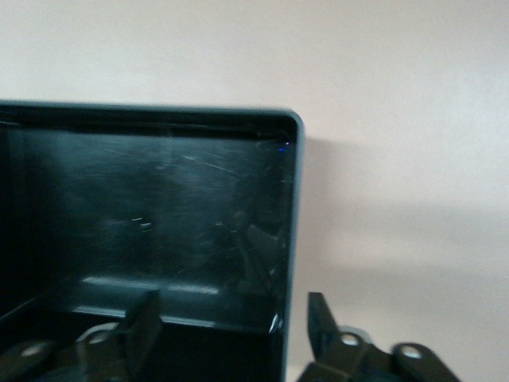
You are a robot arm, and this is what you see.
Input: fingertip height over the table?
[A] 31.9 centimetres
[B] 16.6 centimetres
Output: B
